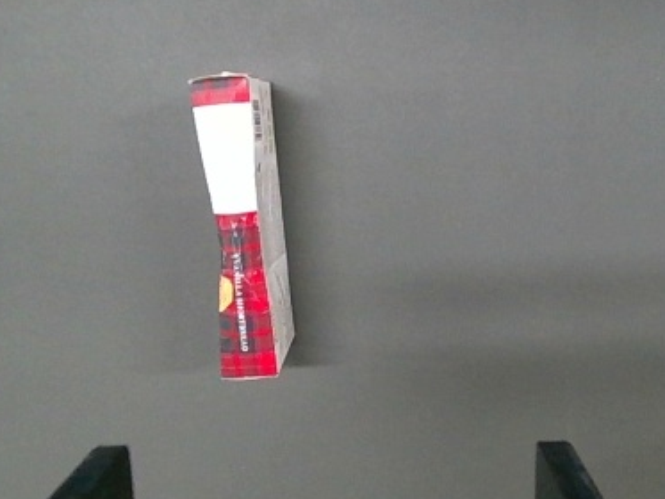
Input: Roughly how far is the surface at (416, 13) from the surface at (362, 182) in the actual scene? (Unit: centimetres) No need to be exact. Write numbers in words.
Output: Thirteen centimetres.
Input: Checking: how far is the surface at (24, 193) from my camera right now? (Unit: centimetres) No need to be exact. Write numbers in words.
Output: Fifty-five centimetres.
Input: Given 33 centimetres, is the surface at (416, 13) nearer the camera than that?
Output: No.
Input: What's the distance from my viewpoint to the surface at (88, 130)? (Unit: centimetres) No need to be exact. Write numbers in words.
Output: Fifty-three centimetres.
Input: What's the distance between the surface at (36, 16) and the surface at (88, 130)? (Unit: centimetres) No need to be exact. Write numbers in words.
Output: Nine centimetres.
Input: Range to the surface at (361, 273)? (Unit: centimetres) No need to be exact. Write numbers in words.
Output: Fifty-four centimetres.
